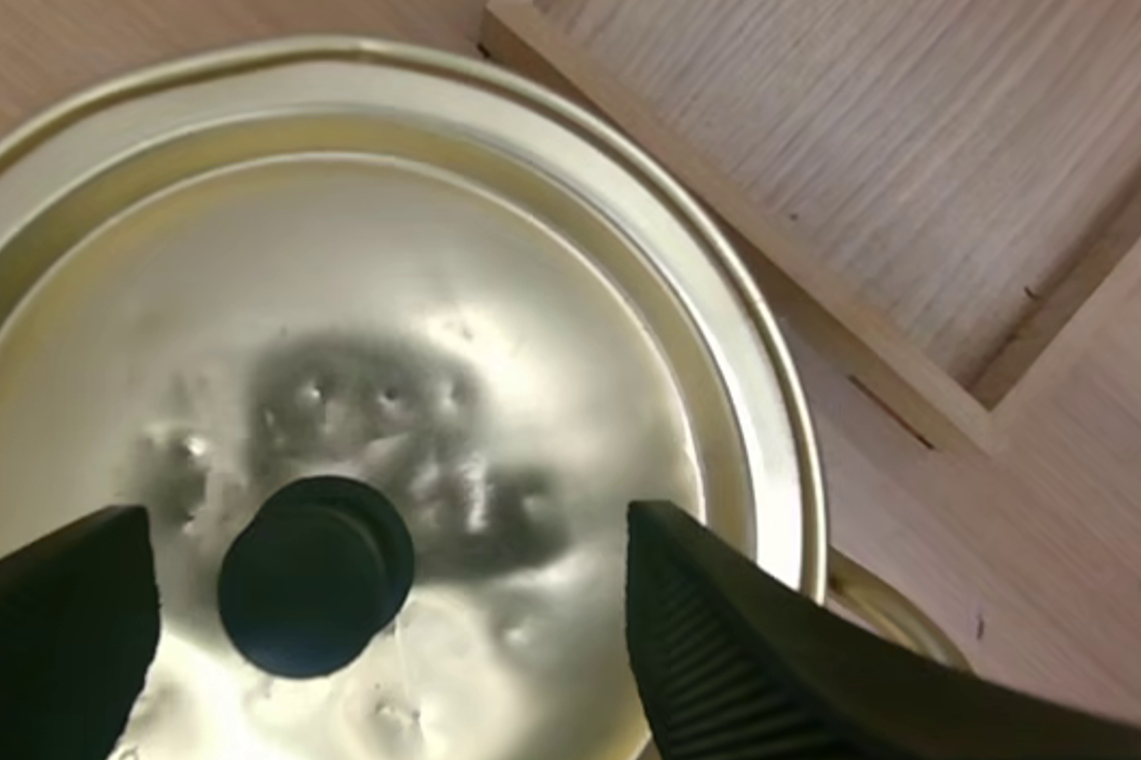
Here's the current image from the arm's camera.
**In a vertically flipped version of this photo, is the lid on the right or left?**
Left.

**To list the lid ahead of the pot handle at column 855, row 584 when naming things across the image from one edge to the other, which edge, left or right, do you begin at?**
Left.

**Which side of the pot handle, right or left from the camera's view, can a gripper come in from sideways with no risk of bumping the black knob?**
Right.

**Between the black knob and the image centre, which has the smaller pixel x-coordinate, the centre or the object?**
The object.

